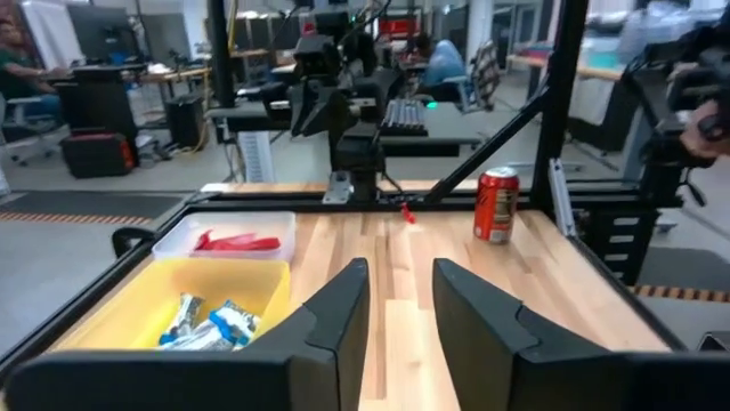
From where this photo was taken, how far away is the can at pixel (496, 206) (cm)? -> 60 cm
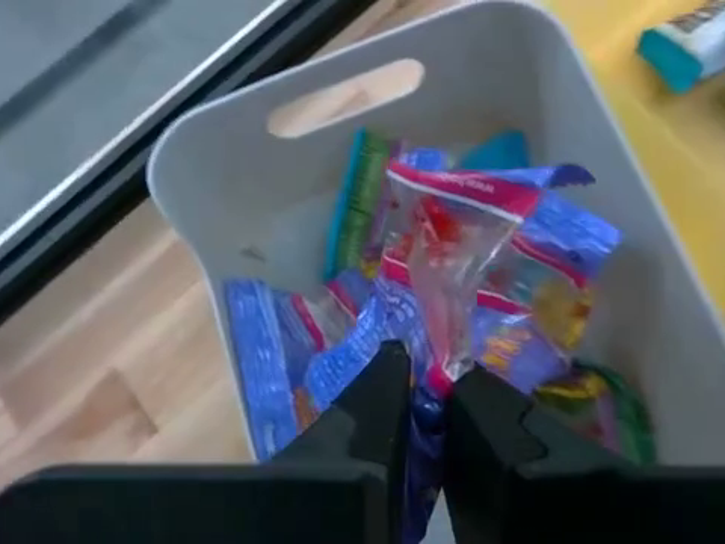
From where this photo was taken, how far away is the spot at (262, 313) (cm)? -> 18 cm
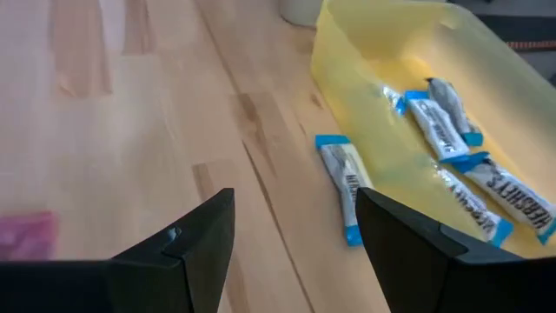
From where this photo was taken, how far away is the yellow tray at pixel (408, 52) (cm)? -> 34 cm
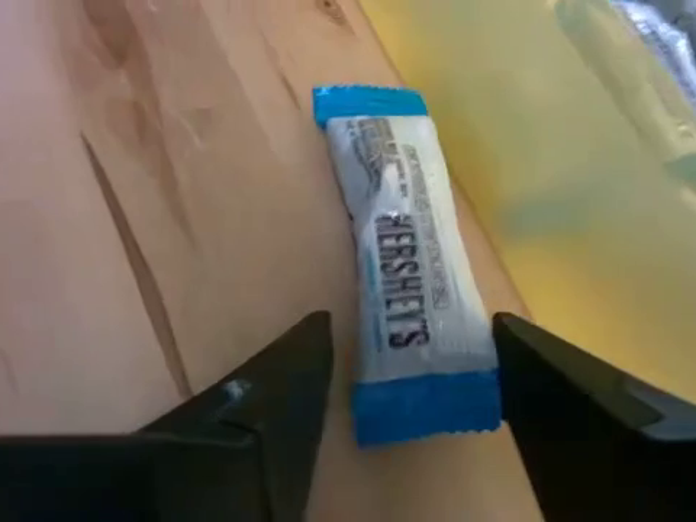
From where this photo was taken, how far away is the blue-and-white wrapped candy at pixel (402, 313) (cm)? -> 10 cm
